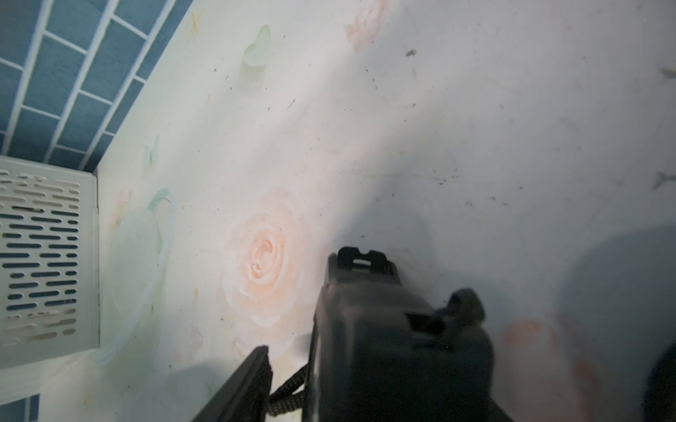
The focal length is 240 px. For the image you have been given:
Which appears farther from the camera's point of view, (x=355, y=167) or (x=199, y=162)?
(x=199, y=162)

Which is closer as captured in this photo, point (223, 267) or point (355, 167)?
point (355, 167)

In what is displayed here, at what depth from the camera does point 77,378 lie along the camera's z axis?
34.4cm

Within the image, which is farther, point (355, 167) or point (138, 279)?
point (138, 279)

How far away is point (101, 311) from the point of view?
0.320m

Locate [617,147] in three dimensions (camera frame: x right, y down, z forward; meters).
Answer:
(0.092, -0.022, 0.079)

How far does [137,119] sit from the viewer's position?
32.6 cm

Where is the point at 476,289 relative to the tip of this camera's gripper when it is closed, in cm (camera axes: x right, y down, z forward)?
(5.4, -2.4, 0.0)

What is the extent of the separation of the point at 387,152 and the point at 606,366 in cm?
10.7

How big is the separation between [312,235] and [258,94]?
0.120m

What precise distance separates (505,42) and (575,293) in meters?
0.095

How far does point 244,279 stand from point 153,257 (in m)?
0.156

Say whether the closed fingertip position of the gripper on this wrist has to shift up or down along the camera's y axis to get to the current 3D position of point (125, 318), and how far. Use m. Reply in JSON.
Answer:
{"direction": "down", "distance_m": 0.058}

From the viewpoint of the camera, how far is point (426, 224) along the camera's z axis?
10.8 cm

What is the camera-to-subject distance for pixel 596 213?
80mm

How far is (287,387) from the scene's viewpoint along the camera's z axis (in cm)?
12.8

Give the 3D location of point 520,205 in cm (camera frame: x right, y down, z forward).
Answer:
(6.8, -0.5, 9.1)

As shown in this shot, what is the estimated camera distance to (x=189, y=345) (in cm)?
20.1

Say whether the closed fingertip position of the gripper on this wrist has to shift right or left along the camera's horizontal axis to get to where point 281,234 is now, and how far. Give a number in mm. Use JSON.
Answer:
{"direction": "left", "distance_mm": 40}

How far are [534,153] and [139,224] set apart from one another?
373 millimetres

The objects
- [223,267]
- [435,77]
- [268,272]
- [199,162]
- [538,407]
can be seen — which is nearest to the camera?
[538,407]

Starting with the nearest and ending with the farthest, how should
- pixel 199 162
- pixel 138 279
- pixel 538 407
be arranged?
pixel 538 407, pixel 199 162, pixel 138 279

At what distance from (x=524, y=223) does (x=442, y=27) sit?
9.3cm

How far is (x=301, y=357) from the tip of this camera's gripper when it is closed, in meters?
0.054

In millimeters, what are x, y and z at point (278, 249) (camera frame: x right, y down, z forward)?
(-42, 19, 157)

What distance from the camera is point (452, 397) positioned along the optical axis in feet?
0.165

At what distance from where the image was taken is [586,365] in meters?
0.077
